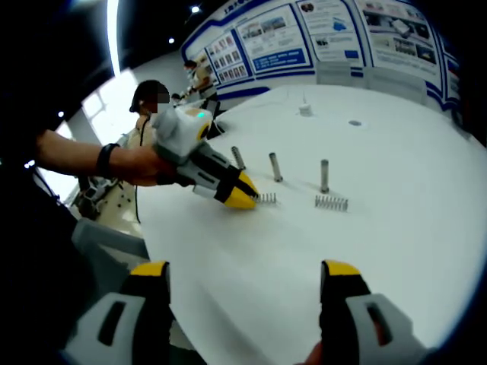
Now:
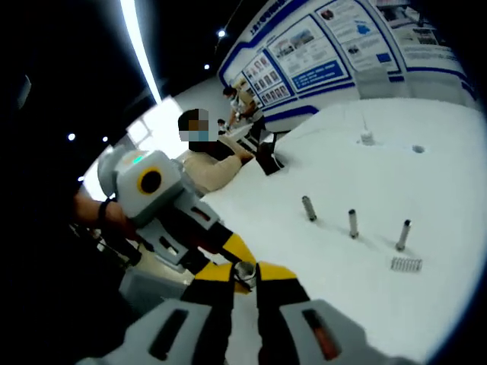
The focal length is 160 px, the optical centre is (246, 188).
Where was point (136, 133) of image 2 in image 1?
[90, 107]
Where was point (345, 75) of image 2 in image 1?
[307, 63]
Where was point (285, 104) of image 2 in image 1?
[241, 84]
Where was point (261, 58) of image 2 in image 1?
[227, 37]
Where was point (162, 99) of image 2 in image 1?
[121, 71]
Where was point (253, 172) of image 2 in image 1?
hidden
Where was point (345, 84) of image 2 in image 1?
[305, 71]
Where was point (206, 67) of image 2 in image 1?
[171, 41]
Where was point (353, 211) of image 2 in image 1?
[273, 154]
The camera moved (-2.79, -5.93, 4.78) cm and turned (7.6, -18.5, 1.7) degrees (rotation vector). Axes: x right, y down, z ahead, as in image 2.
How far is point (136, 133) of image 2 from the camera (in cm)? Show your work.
In image 1: (90, 107)
Lens distortion: too large to triangulate
Depth by eye ≈ 341.0 cm
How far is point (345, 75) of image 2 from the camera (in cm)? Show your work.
In image 1: (307, 63)
Lens distortion: too large to triangulate
Depth by eye ≈ 139.2 cm
